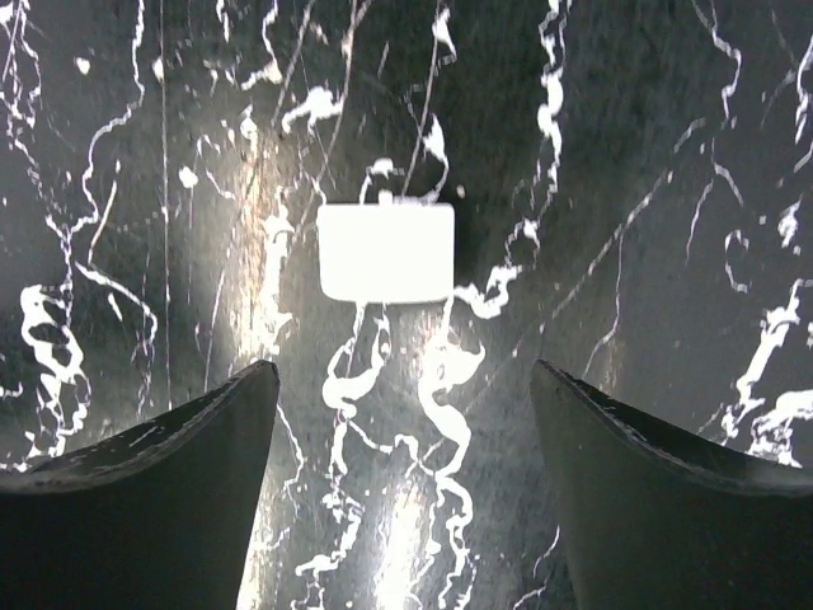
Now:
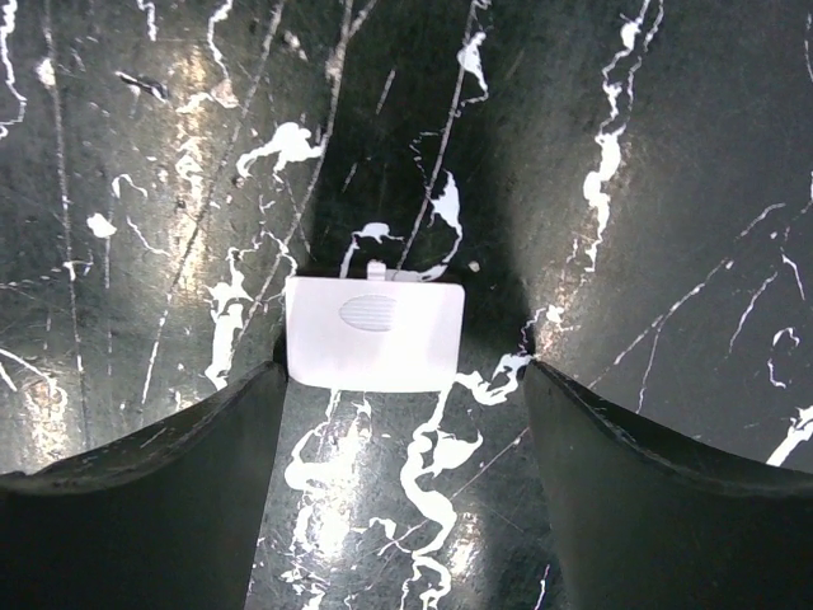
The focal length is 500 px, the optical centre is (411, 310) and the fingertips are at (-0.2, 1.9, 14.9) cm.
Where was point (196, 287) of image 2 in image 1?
[253, 222]
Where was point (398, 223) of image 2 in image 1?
[399, 158]
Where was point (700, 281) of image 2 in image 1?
[648, 193]
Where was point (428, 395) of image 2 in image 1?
[436, 306]
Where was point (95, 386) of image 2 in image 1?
[178, 313]
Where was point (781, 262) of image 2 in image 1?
[714, 172]
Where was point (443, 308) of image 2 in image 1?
[438, 229]
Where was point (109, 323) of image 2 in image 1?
[190, 256]
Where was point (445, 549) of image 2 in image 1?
[463, 470]
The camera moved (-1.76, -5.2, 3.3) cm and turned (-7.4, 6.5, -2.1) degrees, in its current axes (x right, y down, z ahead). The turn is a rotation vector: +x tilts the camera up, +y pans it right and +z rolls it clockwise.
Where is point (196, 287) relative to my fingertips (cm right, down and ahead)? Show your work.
Same point in image 1: (253, 222)
Lens distortion: small
Without the rotation = (253, 222) rotated by (7.4, -6.5, 2.1) degrees = (186, 140)
Parallax in y = 140 − 287 = -147 px
Pixels from centre = 140 − 310 = -170 px
Depth = (focal length × move down − pixels from centre × move ahead) / parallax = (500 × (-5.2) − (-170) × 3.3) / (-147) = (-2600 − (-561)) / (-147) = -2039 / (-147) = 13.9 cm
Right of the camera = (x − centre x) × depth / focal length = (196 − 411) × 13.9 / 500 = -6.0 cm
Down from the camera = (y − centre y) × depth / focal length = (287 − 310) × 13.9 / 500 = -0.6 cm
From the fingertips = (right, down, depth) − fingertips = (-6.0, -0.6, 13.9) − (-0.2, 1.9, 14.9) = (-5.8, -2.5, -1.0) cm
Between the fingers? no
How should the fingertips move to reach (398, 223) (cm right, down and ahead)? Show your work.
Same point in image 1: (399, 158)
Lens distortion: small
Without the rotation = (399, 158) rotated by (7.4, -6.5, 2.1) degrees = (347, 81)
Parallax in y = 81 − 223 = -142 px
Pixels from centre = 81 − 310 = -229 px
Depth = (focal length × move down − pixels from centre × move ahead) / parallax = (500 × (-5.2) − (-229) × 3.3) / (-142) = (-2600 − (-755.7)) / (-142) = -1844.3 / (-142) = 13.0 cm
Right of the camera = (x − centre x) × depth / focal length = (398 − 411) × 13.0 / 500 = -0.3 cm
Down from the camera = (y − centre y) × depth / focal length = (223 − 310) × 13.0 / 500 = -2.3 cm
From the fingertips = (right, down, depth) − fingertips = (-0.3, -2.3, 13.0) − (-0.2, 1.9, 14.9) = (-0.1, -4.2, -1.9) cm
Between the fingers? no
